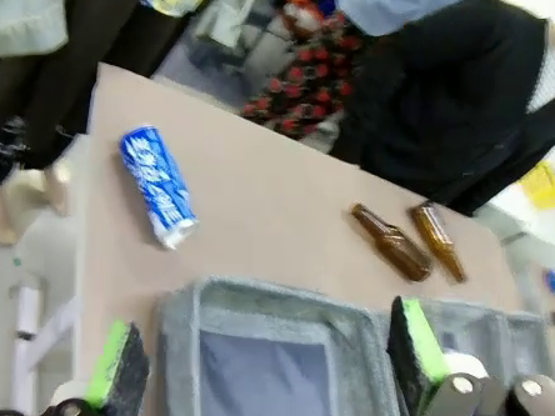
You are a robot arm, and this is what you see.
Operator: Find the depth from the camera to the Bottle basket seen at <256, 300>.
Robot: Estimated at 49.2 centimetres.
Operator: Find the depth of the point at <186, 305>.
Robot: Estimated at 40.1 centimetres.
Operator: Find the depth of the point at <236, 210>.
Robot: Estimated at 60.8 centimetres.
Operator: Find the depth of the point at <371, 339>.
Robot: Estimated at 56.4 centimetres.
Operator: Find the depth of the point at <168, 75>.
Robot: Estimated at 203.7 centimetres.
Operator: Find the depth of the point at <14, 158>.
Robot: Estimated at 89.9 centimetres.
